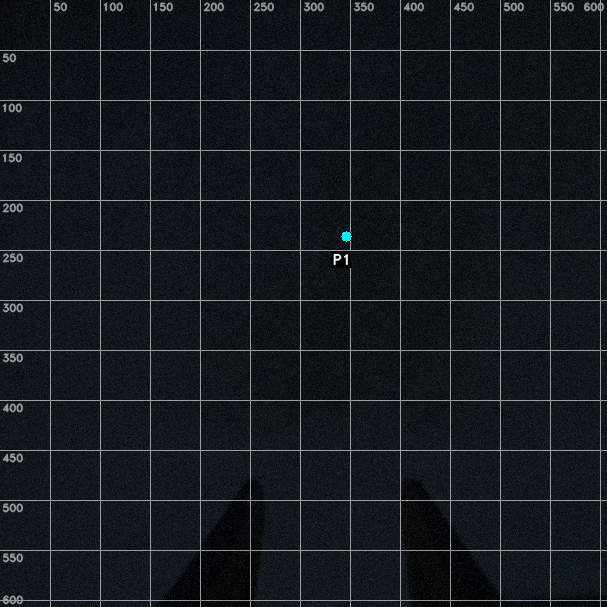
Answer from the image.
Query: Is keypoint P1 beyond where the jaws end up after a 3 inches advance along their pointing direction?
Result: No.
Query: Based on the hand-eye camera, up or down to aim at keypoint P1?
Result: Up, toward keypoint P1.
